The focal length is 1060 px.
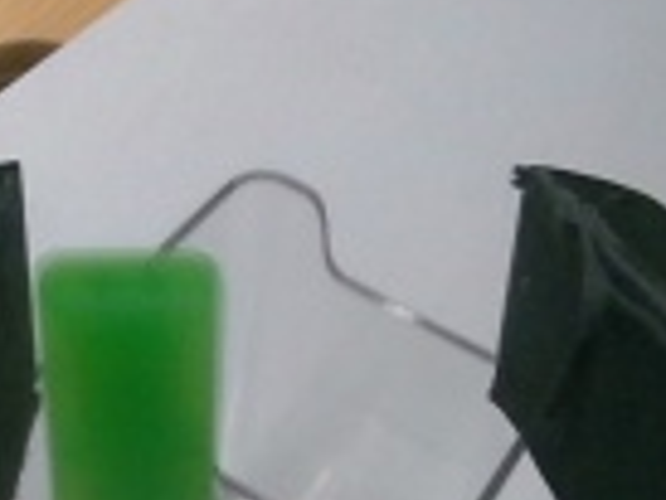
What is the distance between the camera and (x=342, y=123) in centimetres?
36.0

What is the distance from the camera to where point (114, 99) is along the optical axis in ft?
1.166

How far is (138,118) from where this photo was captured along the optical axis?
0.350 meters

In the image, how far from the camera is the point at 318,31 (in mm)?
397

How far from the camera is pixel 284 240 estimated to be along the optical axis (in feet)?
0.623

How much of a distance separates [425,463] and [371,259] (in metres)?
0.097

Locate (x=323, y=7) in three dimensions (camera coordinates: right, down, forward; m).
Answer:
(-0.005, -0.090, 0.409)

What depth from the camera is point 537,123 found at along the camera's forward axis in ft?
1.213

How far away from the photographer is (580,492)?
0.342 ft

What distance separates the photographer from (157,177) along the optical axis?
0.332 meters

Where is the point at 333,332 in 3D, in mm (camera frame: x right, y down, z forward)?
(-1, 16, 198)

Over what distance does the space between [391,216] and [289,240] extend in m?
0.144

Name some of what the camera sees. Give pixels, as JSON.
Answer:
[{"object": "green-capped tube", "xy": [133, 473]}]
